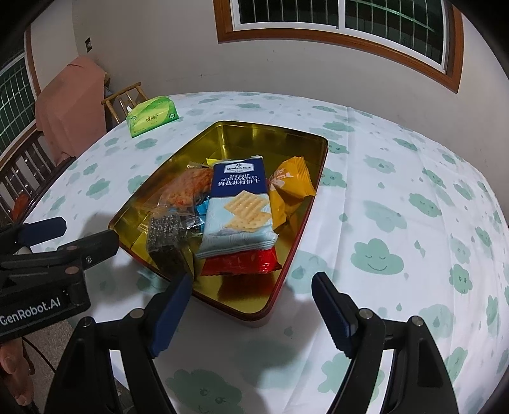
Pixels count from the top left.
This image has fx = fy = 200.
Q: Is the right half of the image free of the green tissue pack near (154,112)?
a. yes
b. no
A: a
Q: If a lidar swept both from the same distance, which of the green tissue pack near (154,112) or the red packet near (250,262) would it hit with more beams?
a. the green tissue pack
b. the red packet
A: a
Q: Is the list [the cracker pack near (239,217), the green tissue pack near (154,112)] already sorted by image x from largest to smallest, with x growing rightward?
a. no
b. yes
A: b
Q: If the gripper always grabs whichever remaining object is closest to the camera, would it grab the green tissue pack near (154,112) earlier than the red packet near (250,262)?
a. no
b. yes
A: a
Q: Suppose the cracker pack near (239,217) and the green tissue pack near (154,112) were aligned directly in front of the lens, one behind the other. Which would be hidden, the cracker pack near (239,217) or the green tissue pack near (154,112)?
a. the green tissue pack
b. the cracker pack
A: a
